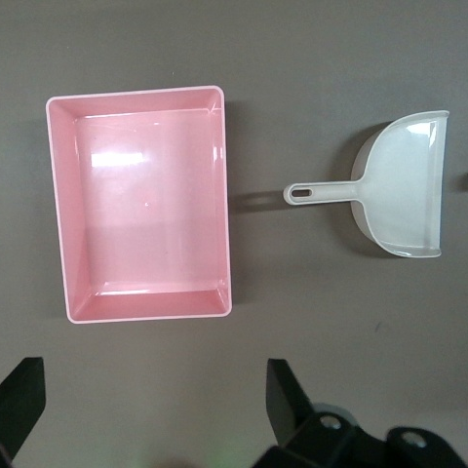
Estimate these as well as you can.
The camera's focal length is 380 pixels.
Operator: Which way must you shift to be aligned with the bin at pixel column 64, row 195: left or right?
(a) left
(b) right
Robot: a
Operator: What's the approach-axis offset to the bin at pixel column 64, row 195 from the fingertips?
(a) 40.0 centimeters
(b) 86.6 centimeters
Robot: a
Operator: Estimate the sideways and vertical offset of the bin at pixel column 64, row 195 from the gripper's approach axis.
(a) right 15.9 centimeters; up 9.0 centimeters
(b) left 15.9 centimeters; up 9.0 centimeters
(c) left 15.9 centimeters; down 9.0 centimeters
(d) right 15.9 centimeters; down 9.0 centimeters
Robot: b
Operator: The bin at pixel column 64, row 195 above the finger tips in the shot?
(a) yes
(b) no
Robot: a
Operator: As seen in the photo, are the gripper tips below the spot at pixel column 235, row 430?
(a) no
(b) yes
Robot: a
